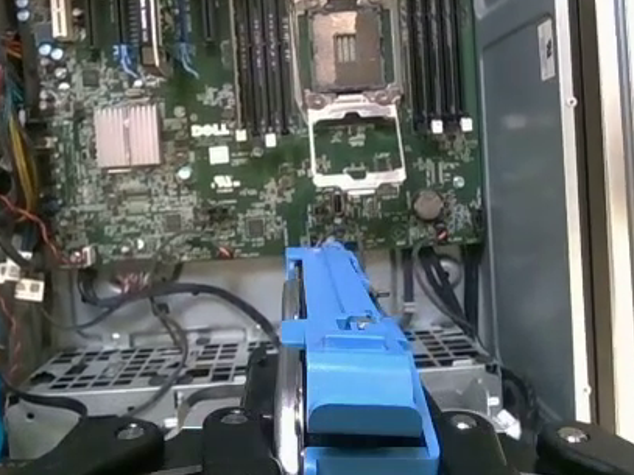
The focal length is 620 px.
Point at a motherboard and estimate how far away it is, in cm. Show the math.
Location: (245, 7)
Endpoints: (27, 46), (470, 21)
Size in pixels = √((470 − 27)² + (46 − 21)²) = 444 px
Real size ≈ 31.6 cm
Depth = focal length × real size ÷ size in pixels = 620 × 31.6 ÷ 444 = 44.1 cm
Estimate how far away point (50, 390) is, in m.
0.378
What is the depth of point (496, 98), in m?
0.415
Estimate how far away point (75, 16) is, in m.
0.436
